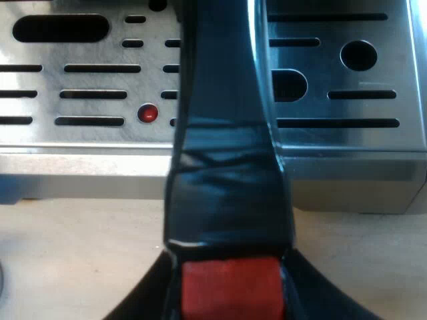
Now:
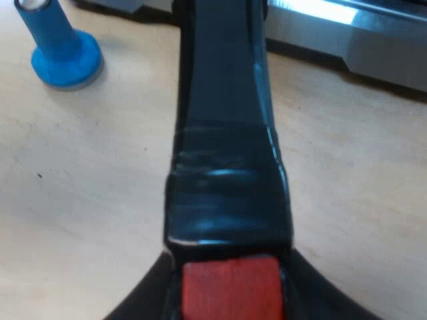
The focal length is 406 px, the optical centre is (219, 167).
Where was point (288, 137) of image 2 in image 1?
hidden
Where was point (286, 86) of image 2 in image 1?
hidden
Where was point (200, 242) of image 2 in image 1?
moved
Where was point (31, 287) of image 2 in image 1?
out of view
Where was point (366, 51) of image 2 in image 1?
[313, 193]
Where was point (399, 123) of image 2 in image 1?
[375, 247]
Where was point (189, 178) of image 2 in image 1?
moved
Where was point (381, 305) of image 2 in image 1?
out of view
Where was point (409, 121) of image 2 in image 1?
[385, 240]
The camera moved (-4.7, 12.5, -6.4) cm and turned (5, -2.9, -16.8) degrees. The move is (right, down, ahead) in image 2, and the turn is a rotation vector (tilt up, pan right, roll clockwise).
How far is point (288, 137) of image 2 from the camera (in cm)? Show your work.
In image 1: hidden, so can't triangulate
Depth: about 29.2 cm
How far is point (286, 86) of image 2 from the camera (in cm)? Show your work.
In image 1: hidden, so can't triangulate
Depth: about 30.9 cm
